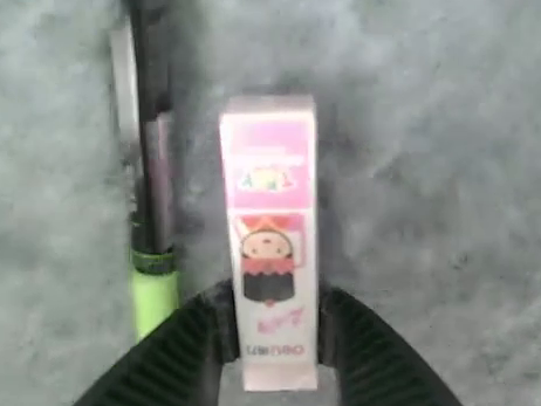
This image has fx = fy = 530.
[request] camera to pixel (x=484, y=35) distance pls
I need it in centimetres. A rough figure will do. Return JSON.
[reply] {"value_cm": 10}
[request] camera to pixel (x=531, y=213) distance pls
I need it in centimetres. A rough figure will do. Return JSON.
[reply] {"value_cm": 11}
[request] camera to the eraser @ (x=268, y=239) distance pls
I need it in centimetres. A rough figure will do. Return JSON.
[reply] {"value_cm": 10}
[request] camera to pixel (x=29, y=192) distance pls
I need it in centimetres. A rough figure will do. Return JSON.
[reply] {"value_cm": 12}
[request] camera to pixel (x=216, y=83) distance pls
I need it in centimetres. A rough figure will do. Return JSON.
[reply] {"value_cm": 10}
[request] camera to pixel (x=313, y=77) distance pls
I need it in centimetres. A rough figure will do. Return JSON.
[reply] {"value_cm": 10}
